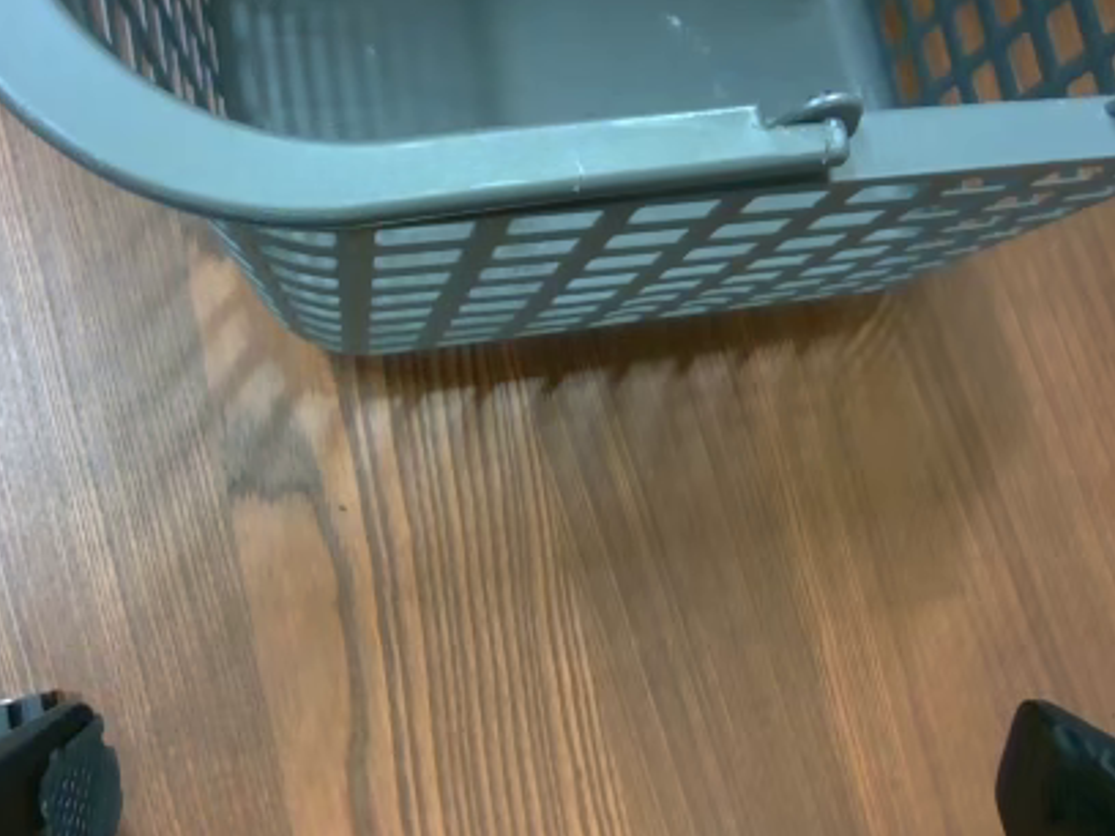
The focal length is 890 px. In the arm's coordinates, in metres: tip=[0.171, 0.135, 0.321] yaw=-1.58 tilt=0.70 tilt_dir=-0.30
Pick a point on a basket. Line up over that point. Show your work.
Basket: at (506, 140)
Spot straight below the gripper: (384, 655)
Offset right in the picture ≈ 0.004 m
Offset up in the picture ≈ 0.106 m
Picture right, in the arm's axes = (cos(yaw), sin(yaw)) = (cos(-1.58), sin(-1.58)) = (-0.009, -1.000)
Picture up, in the arm's axes = (-sin(yaw), cos(yaw)) = (1.000, -0.009)
Move = offset right × picture right + offset up × picture up = 0.004 × (-0.009, -1.000) + 0.106 × (1.000, -0.009) = (0.106, -0.005) m
Target = tip + move = (0.171, 0.135) + (0.106, -0.005) = (0.277, 0.130) m
Distance to move = √(0.106² + (-0.005)²) = 0.106 m
Lined up already (within 0.02 m)? 0.106 ≥ 0.02, so no
